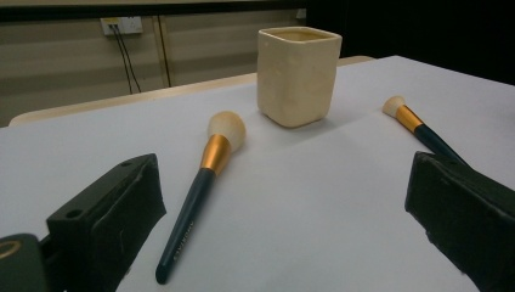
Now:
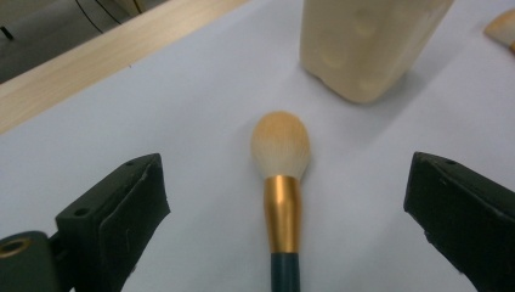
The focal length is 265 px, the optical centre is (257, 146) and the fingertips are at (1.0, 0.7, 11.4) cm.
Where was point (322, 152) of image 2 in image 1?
[255, 146]
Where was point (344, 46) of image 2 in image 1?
[273, 84]
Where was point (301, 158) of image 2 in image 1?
[235, 132]
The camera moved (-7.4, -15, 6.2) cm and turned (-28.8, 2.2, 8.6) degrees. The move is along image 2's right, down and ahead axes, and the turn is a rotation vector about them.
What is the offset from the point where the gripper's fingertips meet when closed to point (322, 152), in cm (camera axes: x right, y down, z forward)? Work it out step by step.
In image 1: (255, 146)
Lens distortion: small
Corrected for the turn = (255, 146) rotated by (28.8, -2.2, -8.6) degrees = (233, 2)
Shift in y = 2 - 152 = -150 px
Pixels from centre = 2 - 146 = -144 px
Depth = (focal length * move down - pixels from centre * move ahead) / shift = (265 * (-15) - (-144) * 6.2) / (-150) = (-3975 - (-892.8)) / (-150) = -3082.2 / (-150) = 20.5 cm
Right of the camera = (x - centre x) * depth / focal length = (322 - 257) * 20.5 / 265 = 5.0 cm
Down from the camera = (y - centre y) * depth / focal length = (152 - 146) * 20.5 / 265 = 0.5 cm
From the fingertips = (right, down, depth) - fingertips = (5.0, 0.5, 20.5) - (1.0, 0.7, 11.4) = (4.0, -0.2, 9.1) cm
Is that point where the fingertips would close? no
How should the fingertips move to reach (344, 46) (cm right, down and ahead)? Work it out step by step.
In image 1: (273, 84)
Lens distortion: small
Corrected for the turn = (273, 84) rotated by (28.8, -2.2, -8.6) degrees = (241, -93)
Shift in y = -93 - 46 = -139 px
Pixels from centre = -93 - 146 = -239 px
Depth = (focal length * move down - pixels from centre * move ahead) / shift = (265 * (-15) - (-239) * 6.2) / (-139) = (-3975 - (-1481.8)) / (-139) = -2493.2 / (-139) = 17.9 cm
Right of the camera = (x - centre x) * depth / focal length = (344 - 257) * 17.9 / 265 = 5.9 cm
Down from the camera = (y - centre y) * depth / focal length = (46 - 146) * 17.9 / 265 = -6.8 cm
From the fingertips = (right, down, depth) - fingertips = (5.9, -6.8, 17.9) - (1.0, 0.7, 11.4) = (4.9, -7.5, 6.5) cm
Is that point where the fingertips would close? no
